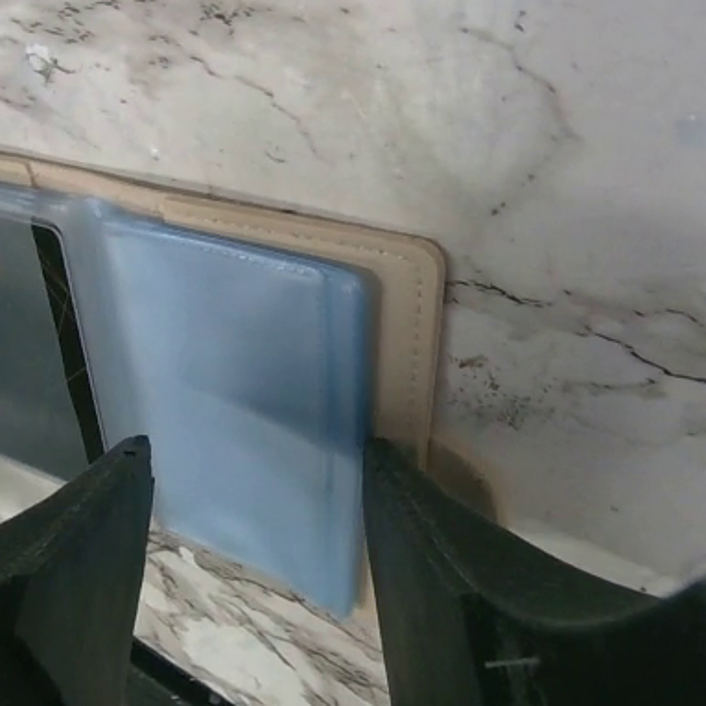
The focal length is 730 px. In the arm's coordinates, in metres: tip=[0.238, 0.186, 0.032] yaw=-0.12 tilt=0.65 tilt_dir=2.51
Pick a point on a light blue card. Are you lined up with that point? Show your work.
Light blue card: pixel (231, 338)
Going straight down, the gripper lands at: (284, 429)
Error right in the image ≈ -0.012 m
Error up in the image ≈ 0.019 m
Image right, in the arm's axes = (cos(yaw), sin(yaw)) = (cos(-0.12), sin(-0.12)) = (0.993, -0.120)
Image up, in the arm's axes = (-sin(yaw), cos(yaw)) = (0.120, 0.993)
Move = error right × image right + error up × image up = -0.012 × (0.993, -0.120) + 0.019 × (0.120, 0.993) = (-0.010, 0.020) m
Target = tip + move = (0.238, 0.186) + (-0.010, 0.020) = (0.228, 0.206) m
Distance to move = √((-0.010)² + 0.020²) = 0.022 m
Lined up (within 0.02 m)? 0.022 ≥ 0.02, so no
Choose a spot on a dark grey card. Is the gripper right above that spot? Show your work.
Dark grey card: pixel (13, 349)
Going straight down, the gripper lands at: (284, 429)
Error right in the image ≈ -0.082 m
Error up in the image ≈ -0.003 m
Image right, in the arm's axes = (cos(yaw), sin(yaw)) = (cos(-0.12), sin(-0.12)) = (0.993, -0.120)
Image up, in the arm's axes = (-sin(yaw), cos(yaw)) = (0.120, 0.993)
Move = error right × image right + error up × image up = -0.082 × (0.993, -0.120) + (-0.003) × (0.120, 0.993) = (-0.082, 0.007) m
Target = tip + move = (0.238, 0.186) + (-0.082, 0.007) = (0.156, 0.193) m
Distance to move = √((-0.082)² + 0.007²) = 0.082 m
Lined up (within 0.02 m)? 0.082 ≥ 0.02, so no
